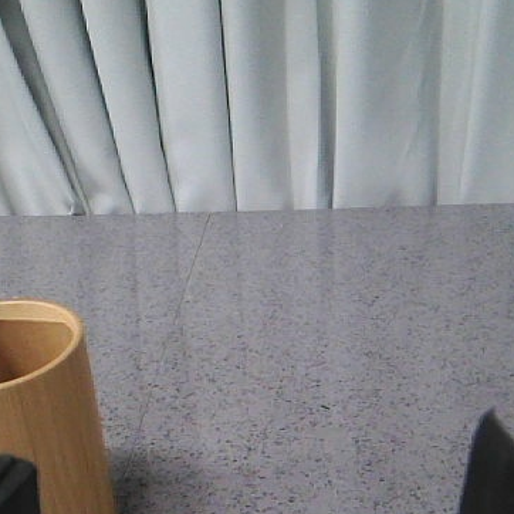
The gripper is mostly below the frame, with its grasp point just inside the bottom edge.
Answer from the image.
(1) From the camera, how far is the bamboo cup? In centimeters, please.
Solution: That's 30.3 centimeters.
(2) What's the sideways correction so the jaws line up with the bamboo cup? In centimeters, please.
Solution: Something like 8.9 centimeters left.
